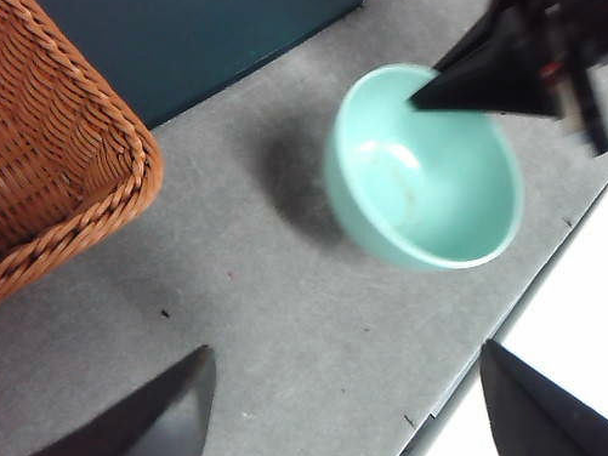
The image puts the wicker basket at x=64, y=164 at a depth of 306 mm.
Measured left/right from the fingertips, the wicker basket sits 159 mm to the left.
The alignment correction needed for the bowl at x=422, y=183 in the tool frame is 48 mm to the right and 32 mm down.
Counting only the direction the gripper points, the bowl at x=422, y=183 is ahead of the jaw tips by 253 mm.
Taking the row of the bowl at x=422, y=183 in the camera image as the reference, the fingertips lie below it.
